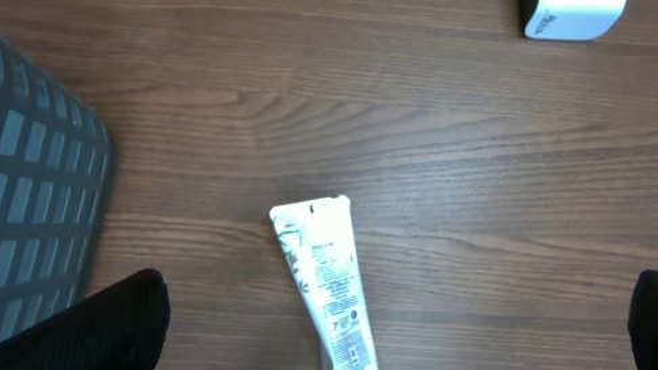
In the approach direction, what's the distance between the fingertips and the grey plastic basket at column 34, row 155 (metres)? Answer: 0.164
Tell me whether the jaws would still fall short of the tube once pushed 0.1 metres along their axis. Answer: Yes.
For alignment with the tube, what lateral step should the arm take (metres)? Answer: left: 0.069
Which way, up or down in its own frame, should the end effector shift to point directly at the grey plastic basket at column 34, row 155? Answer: down
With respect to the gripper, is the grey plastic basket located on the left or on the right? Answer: left
